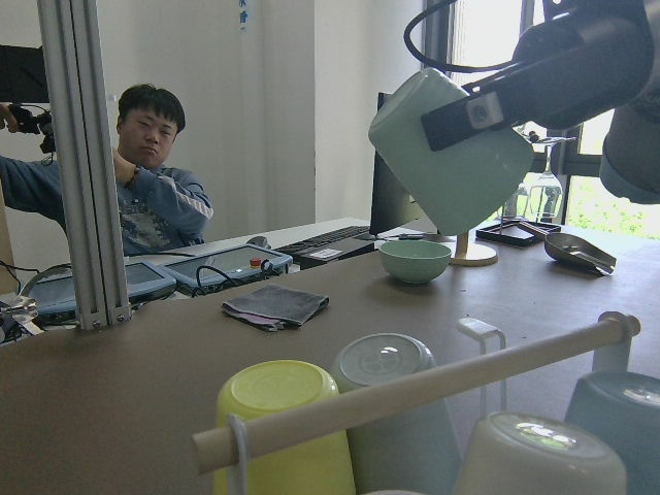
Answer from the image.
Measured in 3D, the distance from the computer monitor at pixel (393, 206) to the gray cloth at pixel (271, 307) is 54.2 centimeters.
